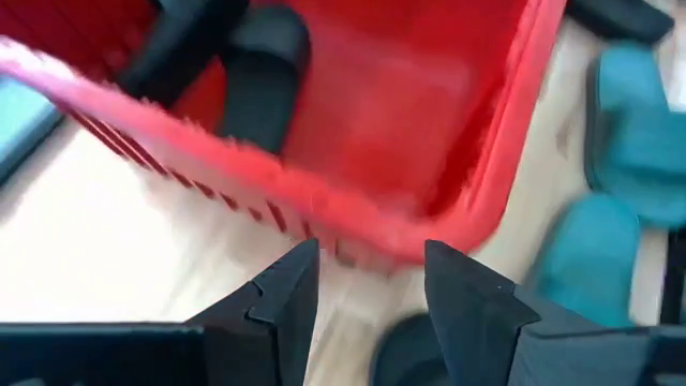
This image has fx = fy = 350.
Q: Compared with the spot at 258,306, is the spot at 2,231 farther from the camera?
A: yes
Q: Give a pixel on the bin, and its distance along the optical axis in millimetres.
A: 429,129, 446 mm
